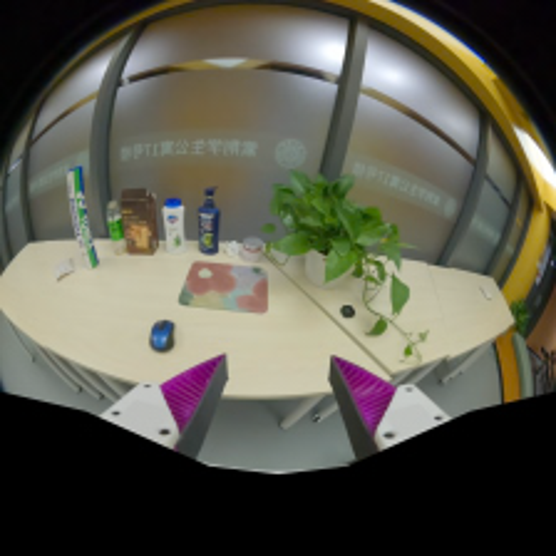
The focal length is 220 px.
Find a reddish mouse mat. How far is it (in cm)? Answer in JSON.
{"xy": [224, 289], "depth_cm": 63.4}
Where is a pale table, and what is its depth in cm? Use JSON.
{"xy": [100, 323], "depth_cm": 43.3}
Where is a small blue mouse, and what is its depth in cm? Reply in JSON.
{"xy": [162, 333], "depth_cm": 43.6}
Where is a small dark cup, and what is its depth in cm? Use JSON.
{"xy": [254, 249], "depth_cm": 73.0}
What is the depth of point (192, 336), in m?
0.49
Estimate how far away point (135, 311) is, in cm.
50.1
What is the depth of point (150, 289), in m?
0.58
